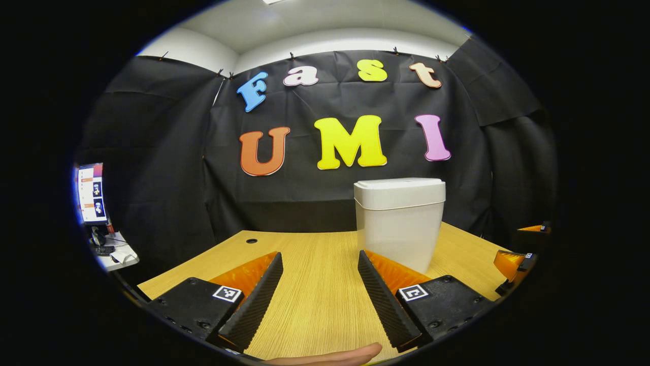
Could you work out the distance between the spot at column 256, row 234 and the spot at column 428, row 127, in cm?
About 105.1 cm.
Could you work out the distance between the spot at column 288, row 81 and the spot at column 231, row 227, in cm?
About 100.0 cm.
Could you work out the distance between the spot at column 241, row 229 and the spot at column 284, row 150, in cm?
About 52.0 cm.
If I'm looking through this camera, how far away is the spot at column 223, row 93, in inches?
Maybe 29.3 in.
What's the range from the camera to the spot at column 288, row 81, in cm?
It's roughly 75.0 cm from the lens.
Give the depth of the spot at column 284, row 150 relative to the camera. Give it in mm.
753 mm from the camera.
